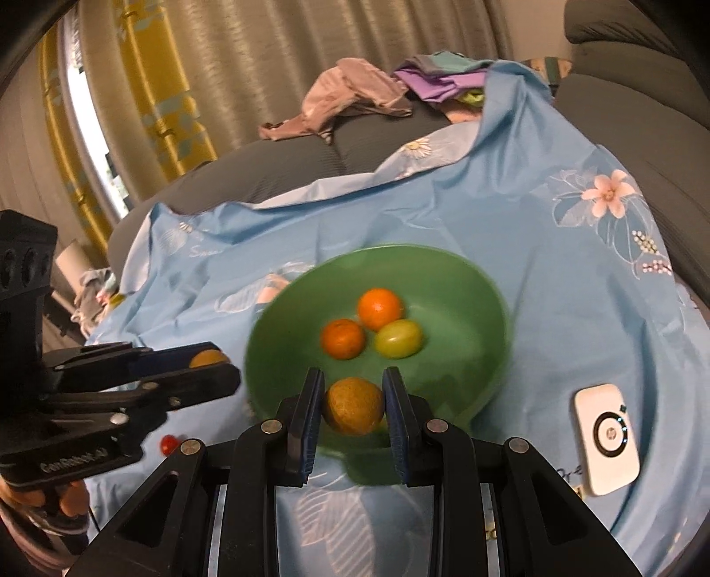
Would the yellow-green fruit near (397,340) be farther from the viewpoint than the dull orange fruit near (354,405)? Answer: yep
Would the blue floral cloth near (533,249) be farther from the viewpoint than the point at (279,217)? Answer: nope
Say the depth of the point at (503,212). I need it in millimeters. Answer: approx. 417 mm
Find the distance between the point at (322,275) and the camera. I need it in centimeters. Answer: approx. 27.9 cm
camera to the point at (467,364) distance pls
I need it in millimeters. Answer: approx. 225 mm
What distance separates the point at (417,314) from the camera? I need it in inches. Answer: approx. 11.1 in
